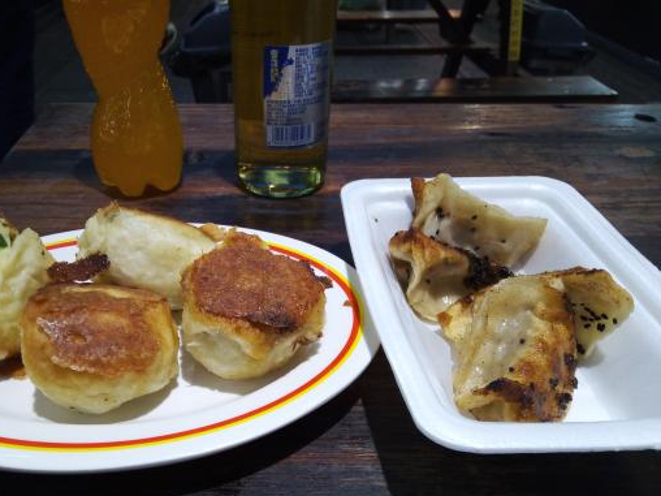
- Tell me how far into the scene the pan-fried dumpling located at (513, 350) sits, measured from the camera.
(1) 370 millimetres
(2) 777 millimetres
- (1)
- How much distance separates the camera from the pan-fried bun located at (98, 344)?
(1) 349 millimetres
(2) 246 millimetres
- (1)
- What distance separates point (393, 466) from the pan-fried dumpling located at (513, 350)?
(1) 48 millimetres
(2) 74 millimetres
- (2)
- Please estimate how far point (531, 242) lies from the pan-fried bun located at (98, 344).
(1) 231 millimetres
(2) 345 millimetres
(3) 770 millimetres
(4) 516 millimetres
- (1)
